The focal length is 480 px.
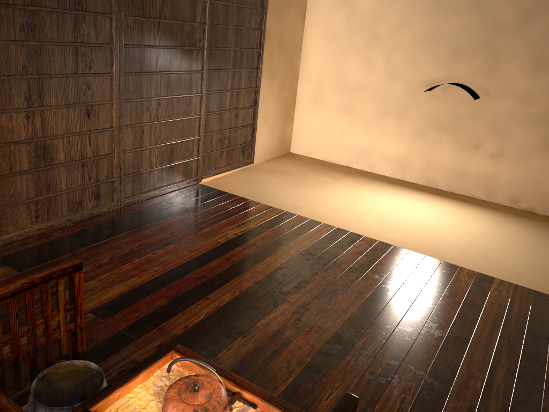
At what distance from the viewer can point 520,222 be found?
435cm

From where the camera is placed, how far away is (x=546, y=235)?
13.5ft

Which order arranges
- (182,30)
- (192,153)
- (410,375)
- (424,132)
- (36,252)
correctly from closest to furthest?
(410,375) < (36,252) < (182,30) < (192,153) < (424,132)

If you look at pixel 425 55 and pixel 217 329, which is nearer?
pixel 217 329

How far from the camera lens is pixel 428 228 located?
4.03 m

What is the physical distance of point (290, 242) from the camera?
338 centimetres

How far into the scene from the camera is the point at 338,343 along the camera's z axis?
2332mm

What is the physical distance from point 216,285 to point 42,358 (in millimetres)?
980

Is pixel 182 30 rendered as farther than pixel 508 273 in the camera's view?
Yes

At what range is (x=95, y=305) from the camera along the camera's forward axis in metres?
2.43

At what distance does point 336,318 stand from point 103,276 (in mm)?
1334

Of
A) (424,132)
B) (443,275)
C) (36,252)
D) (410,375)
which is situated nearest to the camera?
(410,375)

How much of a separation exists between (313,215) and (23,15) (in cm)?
253

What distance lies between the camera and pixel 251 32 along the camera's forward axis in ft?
15.1

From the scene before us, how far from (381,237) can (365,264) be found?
2.14 ft

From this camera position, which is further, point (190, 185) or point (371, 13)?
point (371, 13)

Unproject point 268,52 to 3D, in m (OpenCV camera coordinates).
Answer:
(-0.06, -1.47, 4.98)

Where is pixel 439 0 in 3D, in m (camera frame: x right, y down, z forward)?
(1.62, -1.88, 4.66)

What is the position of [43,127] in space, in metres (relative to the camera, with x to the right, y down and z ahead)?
(-1.44, -0.41, 2.97)

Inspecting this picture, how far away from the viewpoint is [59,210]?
323 centimetres

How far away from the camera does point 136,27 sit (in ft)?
11.1

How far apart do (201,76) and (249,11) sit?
91cm

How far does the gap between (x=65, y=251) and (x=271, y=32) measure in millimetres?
3116
